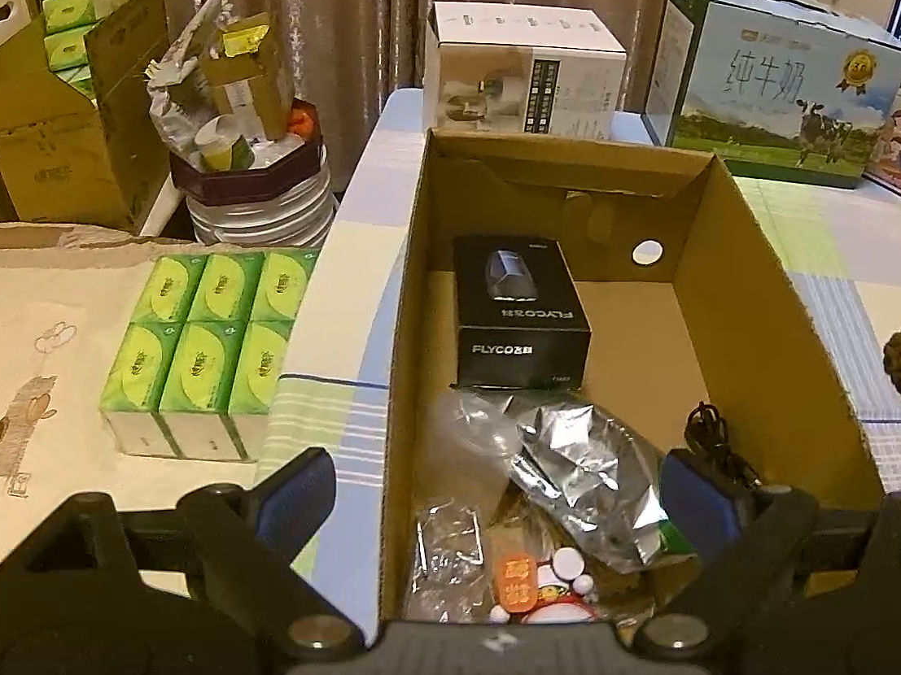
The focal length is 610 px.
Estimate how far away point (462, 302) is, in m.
0.38
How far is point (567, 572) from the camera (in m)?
0.28
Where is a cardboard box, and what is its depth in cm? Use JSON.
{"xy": [74, 159], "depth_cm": 83.5}
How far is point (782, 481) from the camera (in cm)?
30.9
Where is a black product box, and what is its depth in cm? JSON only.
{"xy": [522, 324], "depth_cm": 36.1}
